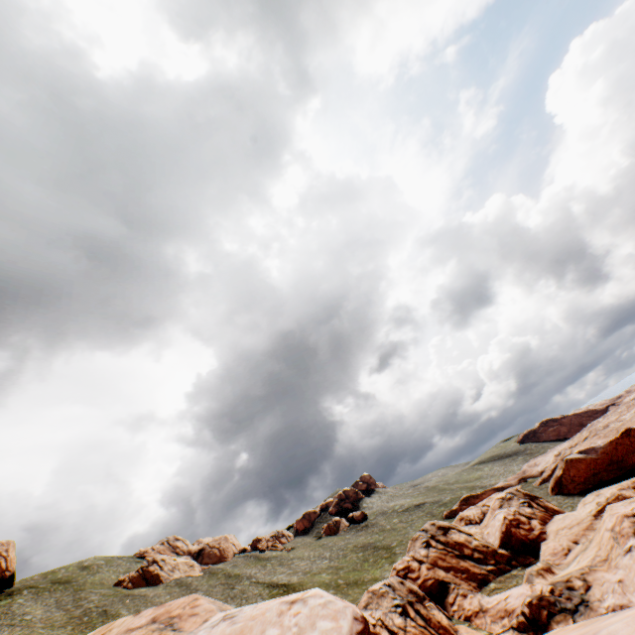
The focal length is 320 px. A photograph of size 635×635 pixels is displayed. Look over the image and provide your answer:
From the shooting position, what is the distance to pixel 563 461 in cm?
6166

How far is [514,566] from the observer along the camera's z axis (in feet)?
138

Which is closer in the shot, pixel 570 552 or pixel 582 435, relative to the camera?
pixel 570 552

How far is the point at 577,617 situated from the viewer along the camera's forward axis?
28281mm

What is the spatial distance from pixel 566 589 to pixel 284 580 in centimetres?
4802

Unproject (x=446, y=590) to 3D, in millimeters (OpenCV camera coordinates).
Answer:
(16338, 34491, 40062)

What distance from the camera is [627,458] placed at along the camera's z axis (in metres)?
55.8

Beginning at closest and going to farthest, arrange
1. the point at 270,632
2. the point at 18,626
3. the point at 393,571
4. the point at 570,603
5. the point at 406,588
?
the point at 270,632 < the point at 570,603 < the point at 406,588 < the point at 393,571 < the point at 18,626

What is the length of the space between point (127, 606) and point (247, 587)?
22.0 meters

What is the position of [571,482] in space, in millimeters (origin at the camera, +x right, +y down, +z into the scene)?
(46609, 30373, 58375)

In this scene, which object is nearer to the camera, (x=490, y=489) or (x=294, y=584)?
(x=294, y=584)

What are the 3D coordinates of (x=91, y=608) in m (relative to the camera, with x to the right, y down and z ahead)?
(-42.03, 54.23, 59.12)

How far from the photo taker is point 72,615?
56969 mm

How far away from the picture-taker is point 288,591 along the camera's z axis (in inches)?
2170

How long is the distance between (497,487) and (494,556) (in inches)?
1287

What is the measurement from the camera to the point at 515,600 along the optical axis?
107 ft

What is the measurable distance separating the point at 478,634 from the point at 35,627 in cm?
6990

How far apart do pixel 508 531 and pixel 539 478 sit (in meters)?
30.4

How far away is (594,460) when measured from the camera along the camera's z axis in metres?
56.8

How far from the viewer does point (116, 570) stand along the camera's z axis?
78.9 metres

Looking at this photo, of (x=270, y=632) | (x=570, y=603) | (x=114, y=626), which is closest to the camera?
(x=270, y=632)

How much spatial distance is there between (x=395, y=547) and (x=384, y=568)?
8.26 metres
